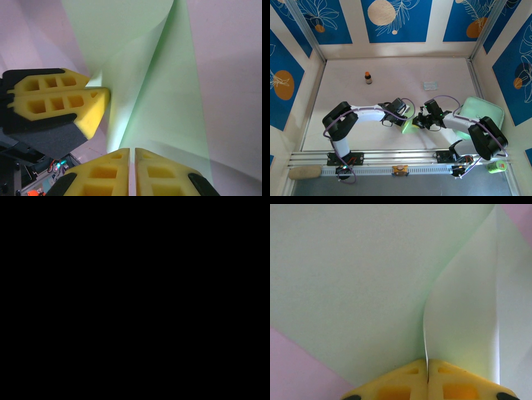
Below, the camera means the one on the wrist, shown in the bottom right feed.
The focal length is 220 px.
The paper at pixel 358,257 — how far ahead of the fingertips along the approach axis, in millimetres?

Approximately 11 mm

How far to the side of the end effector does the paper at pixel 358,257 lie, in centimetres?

Left by 2.7 cm

